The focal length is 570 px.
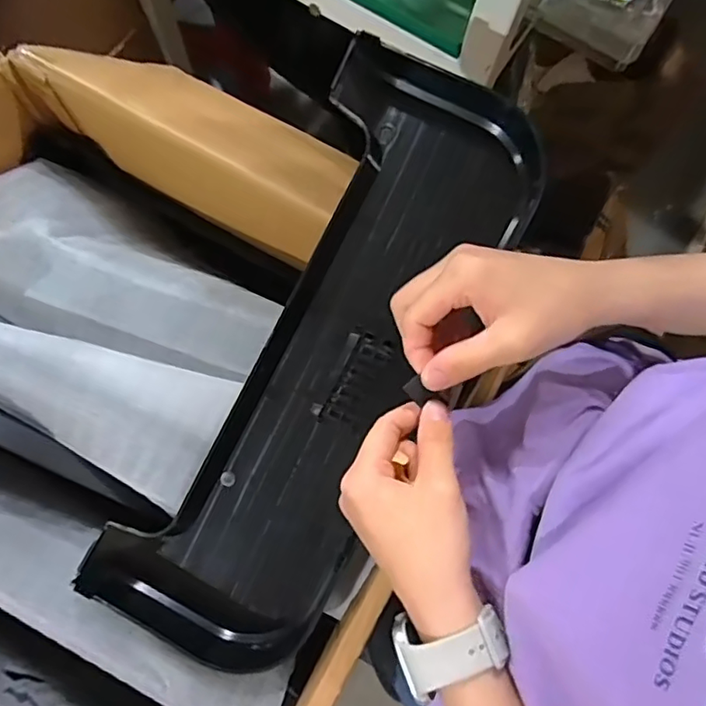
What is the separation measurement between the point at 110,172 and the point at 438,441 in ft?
1.652

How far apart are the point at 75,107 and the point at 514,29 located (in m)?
0.428

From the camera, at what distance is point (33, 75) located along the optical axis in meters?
0.516

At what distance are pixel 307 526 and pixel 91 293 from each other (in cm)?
28.3

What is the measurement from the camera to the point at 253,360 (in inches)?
19.56

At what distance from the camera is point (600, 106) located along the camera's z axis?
4.538ft

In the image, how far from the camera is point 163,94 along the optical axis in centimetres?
56.5

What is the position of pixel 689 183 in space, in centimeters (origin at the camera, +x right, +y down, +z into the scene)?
(90.4, -45.6, 158.4)

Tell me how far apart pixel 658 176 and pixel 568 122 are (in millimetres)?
359

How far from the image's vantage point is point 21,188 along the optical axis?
1.811ft

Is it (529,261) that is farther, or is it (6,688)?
(6,688)

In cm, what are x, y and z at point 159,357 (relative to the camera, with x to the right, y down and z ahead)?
(-17.2, 0.4, 49.7)

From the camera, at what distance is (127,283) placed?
509 mm

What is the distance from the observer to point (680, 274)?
318mm

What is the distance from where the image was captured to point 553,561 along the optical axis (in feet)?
0.892

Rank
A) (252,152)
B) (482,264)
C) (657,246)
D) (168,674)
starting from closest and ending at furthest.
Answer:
(482,264) → (168,674) → (252,152) → (657,246)

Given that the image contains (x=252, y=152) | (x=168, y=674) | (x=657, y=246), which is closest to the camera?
(x=168, y=674)

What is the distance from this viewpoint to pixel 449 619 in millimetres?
289

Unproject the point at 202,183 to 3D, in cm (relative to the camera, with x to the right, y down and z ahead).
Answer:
(-14.6, -16.4, 54.6)

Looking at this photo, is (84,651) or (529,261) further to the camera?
(84,651)

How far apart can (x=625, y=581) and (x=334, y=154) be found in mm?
562

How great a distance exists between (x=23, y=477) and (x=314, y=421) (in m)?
0.290

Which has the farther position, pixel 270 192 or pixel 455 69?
pixel 455 69
